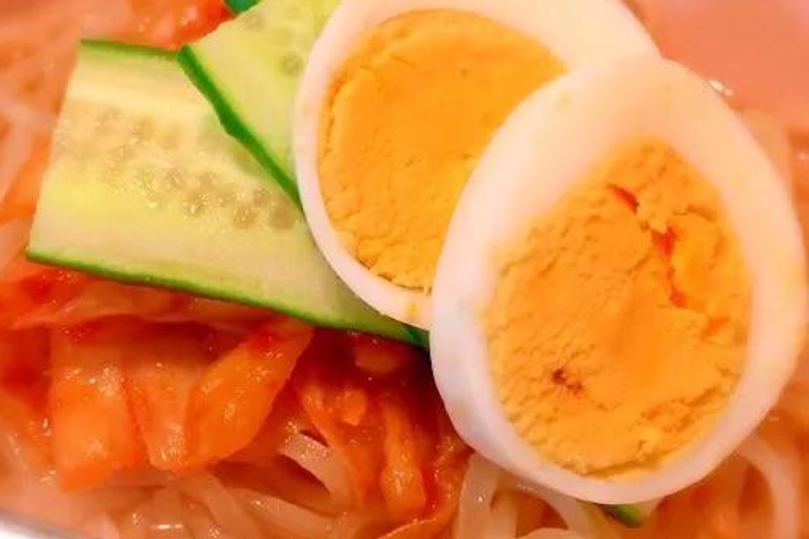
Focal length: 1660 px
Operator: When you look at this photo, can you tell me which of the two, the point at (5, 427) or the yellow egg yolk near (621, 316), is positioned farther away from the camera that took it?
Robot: I'd go with the point at (5, 427).
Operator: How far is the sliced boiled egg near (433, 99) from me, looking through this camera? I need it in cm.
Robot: About 19.4 cm.
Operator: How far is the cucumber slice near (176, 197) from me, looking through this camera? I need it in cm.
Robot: The cucumber slice near (176, 197) sits about 20.6 cm away.
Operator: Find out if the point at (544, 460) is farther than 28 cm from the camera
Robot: No.
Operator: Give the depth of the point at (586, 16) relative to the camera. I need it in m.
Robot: It's 0.199 m away.
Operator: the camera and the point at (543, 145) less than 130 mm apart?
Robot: No.
